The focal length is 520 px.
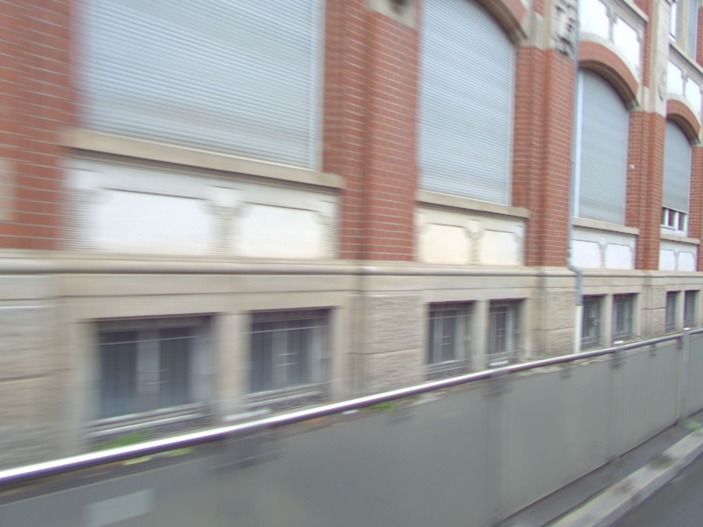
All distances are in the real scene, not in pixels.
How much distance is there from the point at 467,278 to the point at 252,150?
10.5 ft

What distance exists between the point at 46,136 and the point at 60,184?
0.31m

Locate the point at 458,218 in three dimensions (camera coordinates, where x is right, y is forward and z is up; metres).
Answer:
(1.35, 6.72, 0.54)

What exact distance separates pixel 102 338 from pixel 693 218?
15.1 metres

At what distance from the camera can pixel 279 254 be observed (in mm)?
4844

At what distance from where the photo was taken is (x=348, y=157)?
5292 millimetres

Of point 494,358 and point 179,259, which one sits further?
point 494,358

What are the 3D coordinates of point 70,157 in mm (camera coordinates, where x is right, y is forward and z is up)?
(-1935, 3470, 702)

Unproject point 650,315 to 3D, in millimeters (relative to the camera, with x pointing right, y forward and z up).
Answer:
(6107, 10973, -1038)

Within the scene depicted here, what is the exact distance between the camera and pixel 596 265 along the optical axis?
951cm

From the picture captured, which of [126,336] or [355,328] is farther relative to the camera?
[355,328]

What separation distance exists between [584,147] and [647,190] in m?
2.52

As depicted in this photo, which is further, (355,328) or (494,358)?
(494,358)

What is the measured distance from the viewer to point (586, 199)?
9.72 meters

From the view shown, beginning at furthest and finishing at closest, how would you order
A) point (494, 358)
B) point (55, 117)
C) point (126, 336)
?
point (494, 358) > point (126, 336) > point (55, 117)

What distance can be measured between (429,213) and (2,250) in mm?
4523

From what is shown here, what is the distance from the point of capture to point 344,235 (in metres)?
5.29

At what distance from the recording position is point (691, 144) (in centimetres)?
1389

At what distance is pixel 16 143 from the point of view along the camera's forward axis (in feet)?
10.3

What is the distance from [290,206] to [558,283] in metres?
4.88

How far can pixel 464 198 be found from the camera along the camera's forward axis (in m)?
6.71

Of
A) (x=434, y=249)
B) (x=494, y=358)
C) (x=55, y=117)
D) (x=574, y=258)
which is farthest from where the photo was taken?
(x=574, y=258)

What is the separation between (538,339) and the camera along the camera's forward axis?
7.82m
